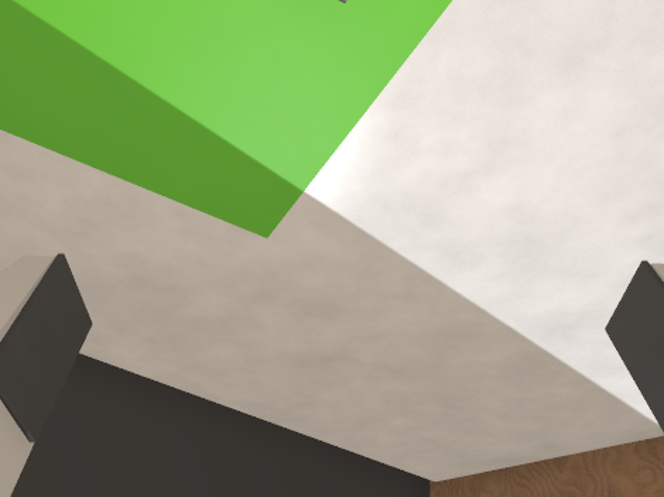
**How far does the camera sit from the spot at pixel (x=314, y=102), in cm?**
Roughly 28.1 centimeters

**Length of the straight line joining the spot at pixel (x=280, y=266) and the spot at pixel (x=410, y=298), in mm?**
Roughly 115 millimeters

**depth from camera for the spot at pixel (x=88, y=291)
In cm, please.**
Roughly 45.2 centimeters

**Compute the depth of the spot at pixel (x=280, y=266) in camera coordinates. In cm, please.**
Roughly 40.3 centimeters

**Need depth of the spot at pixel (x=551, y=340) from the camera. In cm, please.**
Roughly 46.6 centimeters

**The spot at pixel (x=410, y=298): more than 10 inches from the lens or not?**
Yes

